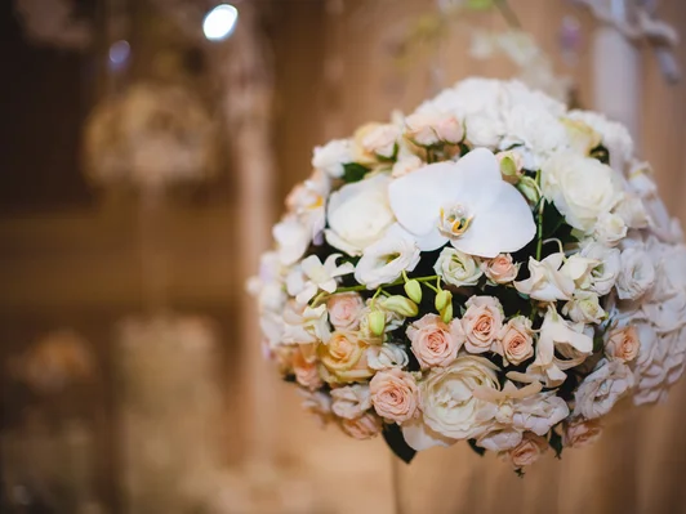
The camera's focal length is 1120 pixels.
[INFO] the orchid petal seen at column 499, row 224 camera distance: 81.3 cm.
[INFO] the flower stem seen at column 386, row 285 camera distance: 82.0 cm.
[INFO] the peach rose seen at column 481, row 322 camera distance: 79.4 cm.
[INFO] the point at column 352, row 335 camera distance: 82.8 cm.
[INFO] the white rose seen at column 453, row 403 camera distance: 81.0 cm.
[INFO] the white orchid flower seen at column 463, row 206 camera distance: 81.6 cm.
